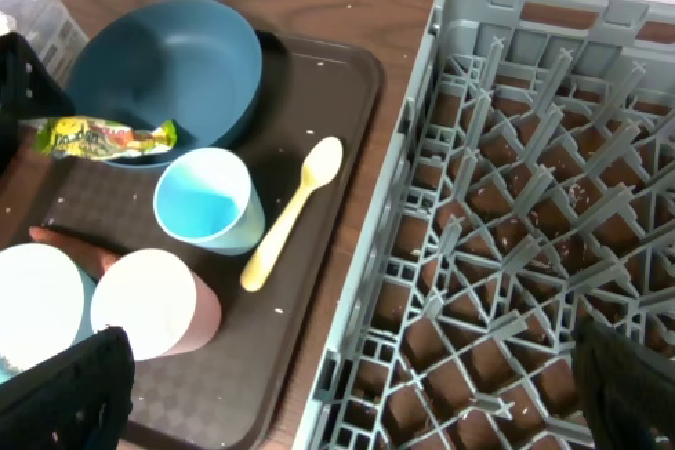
Panning which way, left or right, would bring the light-blue cup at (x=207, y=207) through the centre of the view before it exits?
Answer: Left.
Rotate the picture 90 degrees clockwise: which edge, top or bottom, is the light-blue cup now closer to?
Answer: Top.
